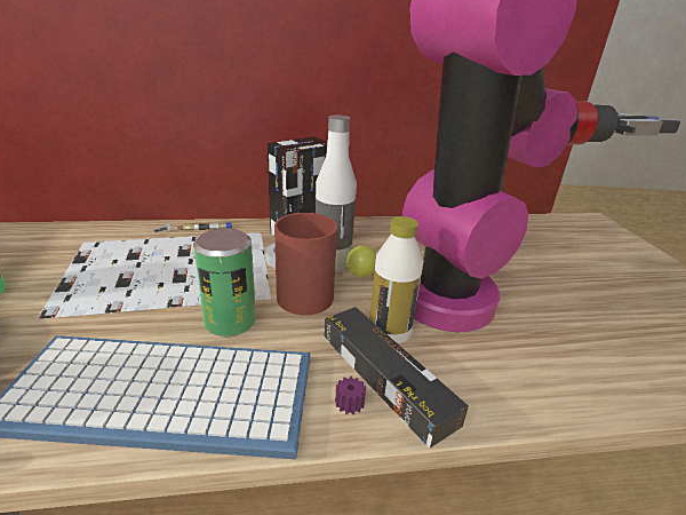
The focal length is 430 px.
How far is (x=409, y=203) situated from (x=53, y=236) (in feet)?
2.004

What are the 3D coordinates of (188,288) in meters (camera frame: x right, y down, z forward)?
(-0.224, 0.046, 0.613)

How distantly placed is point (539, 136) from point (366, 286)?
324mm

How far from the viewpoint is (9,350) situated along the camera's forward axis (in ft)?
1.596

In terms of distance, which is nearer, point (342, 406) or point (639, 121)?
point (342, 406)

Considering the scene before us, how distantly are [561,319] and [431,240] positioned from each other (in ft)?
0.749

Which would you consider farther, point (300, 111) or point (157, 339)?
point (300, 111)

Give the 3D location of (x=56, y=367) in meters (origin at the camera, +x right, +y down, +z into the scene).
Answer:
(-0.304, 0.117, 0.446)

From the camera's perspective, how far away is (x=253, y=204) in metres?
0.994

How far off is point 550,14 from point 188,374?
1.630 ft

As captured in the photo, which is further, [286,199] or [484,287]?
[286,199]

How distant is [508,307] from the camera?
61.9 cm

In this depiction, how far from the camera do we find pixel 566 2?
0.397 m

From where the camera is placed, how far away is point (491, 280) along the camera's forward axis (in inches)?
24.08

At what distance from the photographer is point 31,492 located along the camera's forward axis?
35.3cm

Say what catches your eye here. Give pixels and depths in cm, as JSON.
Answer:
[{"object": "bottle", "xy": [397, 280], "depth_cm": 48.9}, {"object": "box", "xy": [397, 377], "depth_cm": 44.3}, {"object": "gear", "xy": [350, 395], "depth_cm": 43.0}]

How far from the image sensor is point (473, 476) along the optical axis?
1228 mm

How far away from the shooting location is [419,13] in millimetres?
436
